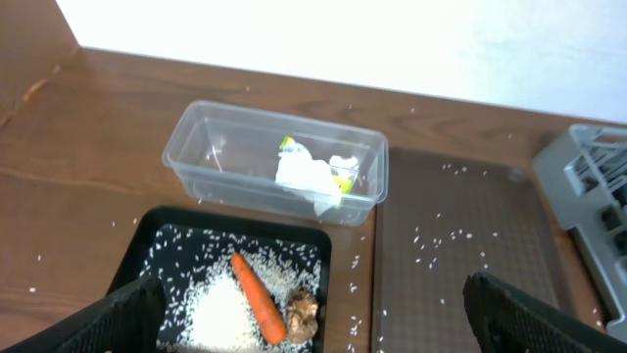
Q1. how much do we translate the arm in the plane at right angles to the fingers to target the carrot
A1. Left 5.9cm, then down 26.3cm.

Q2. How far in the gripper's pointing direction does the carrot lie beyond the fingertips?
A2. About 20.9cm.

